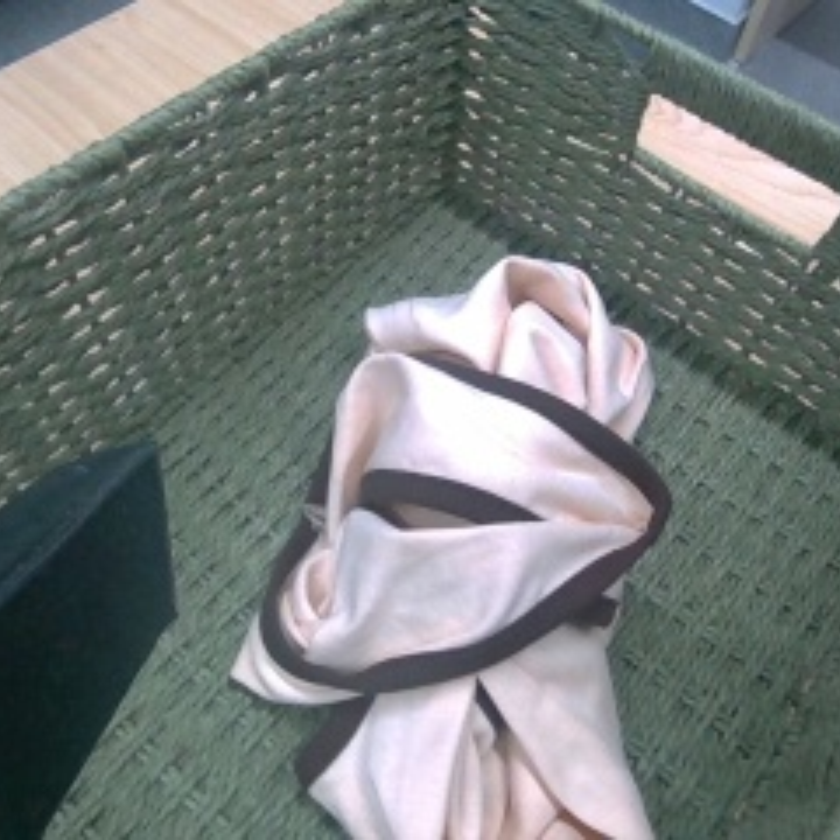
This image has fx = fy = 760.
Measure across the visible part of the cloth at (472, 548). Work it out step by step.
Actual span: about 11.5 cm
Opposite edges: (292, 539), (635, 558)
Apparent span = sqrt((635 - 292)^2 + (558 - 539)^2) = 344 px
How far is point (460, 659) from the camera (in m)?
0.21
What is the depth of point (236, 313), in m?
0.30
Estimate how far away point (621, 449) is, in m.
0.24
